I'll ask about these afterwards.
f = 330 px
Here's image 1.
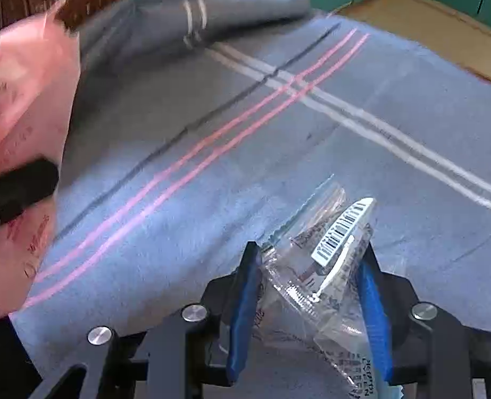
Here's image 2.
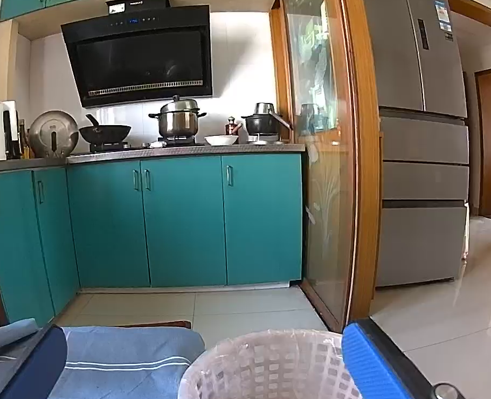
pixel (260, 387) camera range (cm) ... 44
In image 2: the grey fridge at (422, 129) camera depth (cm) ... 162
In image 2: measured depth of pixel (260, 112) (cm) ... 204
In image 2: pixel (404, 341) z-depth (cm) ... 120
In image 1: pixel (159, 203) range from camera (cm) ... 20
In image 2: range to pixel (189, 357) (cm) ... 46
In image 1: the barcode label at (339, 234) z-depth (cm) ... 11
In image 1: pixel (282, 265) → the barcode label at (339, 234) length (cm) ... 2
